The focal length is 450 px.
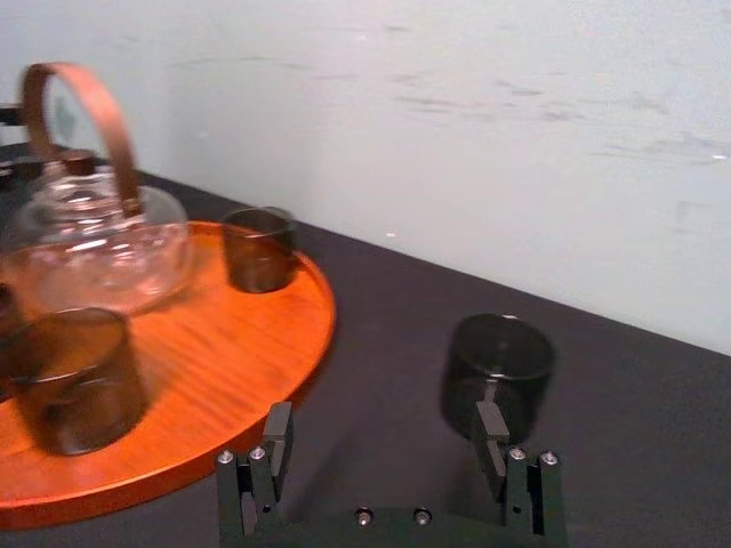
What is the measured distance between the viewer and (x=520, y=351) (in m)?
0.31

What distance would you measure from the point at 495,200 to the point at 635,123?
131 mm

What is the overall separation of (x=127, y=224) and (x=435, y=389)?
0.862ft

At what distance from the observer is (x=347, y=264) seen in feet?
1.56

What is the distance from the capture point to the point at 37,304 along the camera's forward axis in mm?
345

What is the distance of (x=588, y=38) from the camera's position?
1.148 feet

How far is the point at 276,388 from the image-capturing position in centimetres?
30.7

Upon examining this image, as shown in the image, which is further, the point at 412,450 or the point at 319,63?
the point at 319,63

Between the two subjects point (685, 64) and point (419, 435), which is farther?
point (685, 64)

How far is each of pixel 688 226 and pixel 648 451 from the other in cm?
19.5

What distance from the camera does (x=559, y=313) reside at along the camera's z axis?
1.371ft

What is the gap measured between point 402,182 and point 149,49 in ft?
1.29

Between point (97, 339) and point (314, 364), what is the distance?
0.459ft

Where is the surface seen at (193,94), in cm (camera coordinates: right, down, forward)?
(-22.6, -24.2, 57.8)

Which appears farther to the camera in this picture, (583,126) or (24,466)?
(583,126)

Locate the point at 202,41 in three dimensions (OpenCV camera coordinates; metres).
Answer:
(-0.199, -0.288, 0.535)

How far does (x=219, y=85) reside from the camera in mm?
550

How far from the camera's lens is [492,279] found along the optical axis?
1.554ft

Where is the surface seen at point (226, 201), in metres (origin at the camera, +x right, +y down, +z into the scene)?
(-0.190, -0.107, 0.602)

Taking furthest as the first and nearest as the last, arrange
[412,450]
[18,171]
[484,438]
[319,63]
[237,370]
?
[319,63]
[18,171]
[237,370]
[412,450]
[484,438]

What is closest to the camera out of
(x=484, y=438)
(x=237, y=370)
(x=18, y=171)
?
(x=484, y=438)

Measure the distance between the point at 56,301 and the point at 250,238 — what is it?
0.15 metres

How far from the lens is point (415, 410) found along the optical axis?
0.30 meters
